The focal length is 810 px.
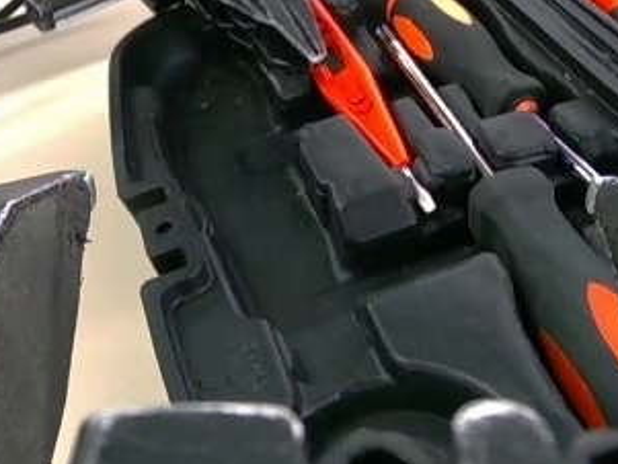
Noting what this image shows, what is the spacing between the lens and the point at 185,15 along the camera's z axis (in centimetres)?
30.2

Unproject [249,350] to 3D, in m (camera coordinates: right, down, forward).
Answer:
(-0.014, 0.028, 0.196)

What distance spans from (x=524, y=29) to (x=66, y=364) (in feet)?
0.71

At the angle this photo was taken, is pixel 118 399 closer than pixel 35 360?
No

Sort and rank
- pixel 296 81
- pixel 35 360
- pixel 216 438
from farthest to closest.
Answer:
pixel 296 81 > pixel 35 360 > pixel 216 438

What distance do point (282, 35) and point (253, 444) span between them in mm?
222

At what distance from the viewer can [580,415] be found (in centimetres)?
17.4

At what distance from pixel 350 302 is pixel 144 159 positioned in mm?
83

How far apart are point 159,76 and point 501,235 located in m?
0.15

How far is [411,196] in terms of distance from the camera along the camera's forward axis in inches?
8.69

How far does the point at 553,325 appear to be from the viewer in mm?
182

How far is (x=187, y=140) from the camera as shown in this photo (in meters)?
0.28

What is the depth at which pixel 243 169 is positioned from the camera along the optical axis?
26.3 centimetres

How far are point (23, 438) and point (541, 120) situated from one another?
0.647ft

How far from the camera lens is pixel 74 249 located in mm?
99

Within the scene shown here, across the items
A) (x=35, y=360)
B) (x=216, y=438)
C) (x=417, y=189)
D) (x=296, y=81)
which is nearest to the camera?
(x=216, y=438)

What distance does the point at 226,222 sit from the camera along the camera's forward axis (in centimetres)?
24.5

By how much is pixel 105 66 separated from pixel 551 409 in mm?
249

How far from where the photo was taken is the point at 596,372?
0.557 feet

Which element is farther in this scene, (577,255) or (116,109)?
(116,109)

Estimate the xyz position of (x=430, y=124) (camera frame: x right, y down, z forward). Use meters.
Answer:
(0.037, -0.033, 0.243)

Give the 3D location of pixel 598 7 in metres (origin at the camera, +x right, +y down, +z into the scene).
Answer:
(0.092, -0.072, 0.254)

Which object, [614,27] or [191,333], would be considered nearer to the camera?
[191,333]
